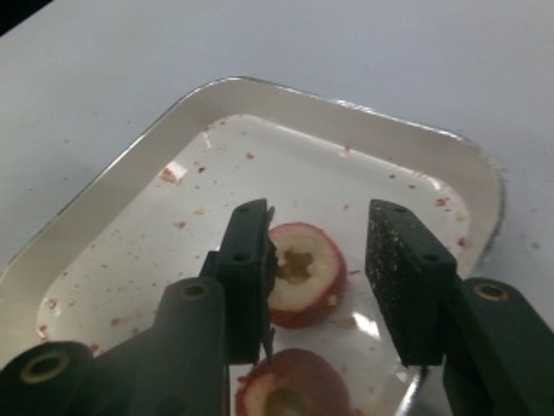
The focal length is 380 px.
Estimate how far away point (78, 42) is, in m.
0.31
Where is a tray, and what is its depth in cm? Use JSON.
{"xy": [253, 141], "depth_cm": 17.5}
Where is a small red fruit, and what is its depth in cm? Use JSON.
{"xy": [307, 292], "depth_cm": 10.5}
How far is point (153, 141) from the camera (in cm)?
17.8
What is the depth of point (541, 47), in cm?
16.1
